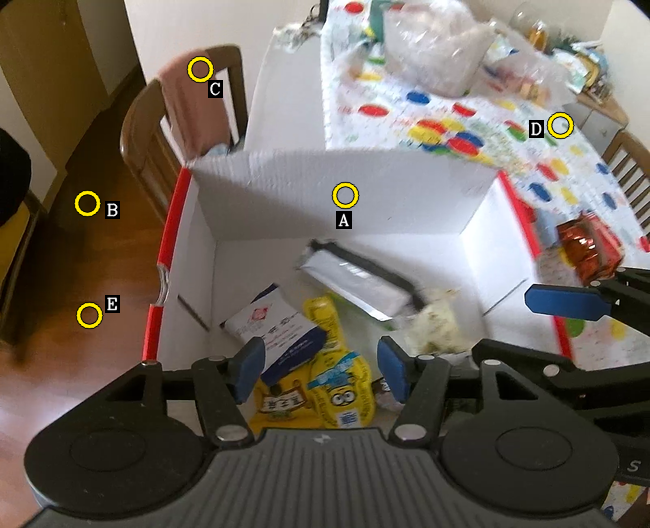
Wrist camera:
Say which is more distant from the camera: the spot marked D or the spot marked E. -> spot marked E
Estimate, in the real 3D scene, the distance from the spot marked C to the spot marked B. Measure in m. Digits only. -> 1.187
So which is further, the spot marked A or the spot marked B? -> spot marked B
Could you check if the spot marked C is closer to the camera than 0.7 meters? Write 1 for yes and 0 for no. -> 1
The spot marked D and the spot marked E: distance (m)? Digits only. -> 1.608
